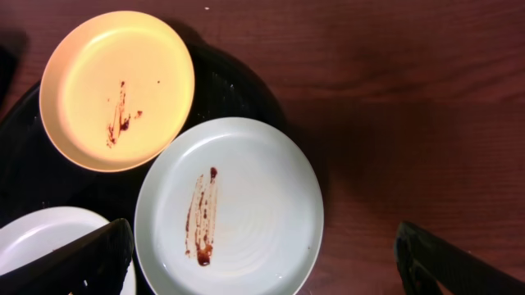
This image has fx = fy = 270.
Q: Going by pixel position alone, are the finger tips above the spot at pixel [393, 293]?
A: Yes.
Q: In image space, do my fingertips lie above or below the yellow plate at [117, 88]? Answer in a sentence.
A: In the picture, the fingertips are below the yellow plate at [117, 88].
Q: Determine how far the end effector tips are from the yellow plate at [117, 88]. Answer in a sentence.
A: Right now, the yellow plate at [117, 88] is 30.1 cm from the gripper tips.
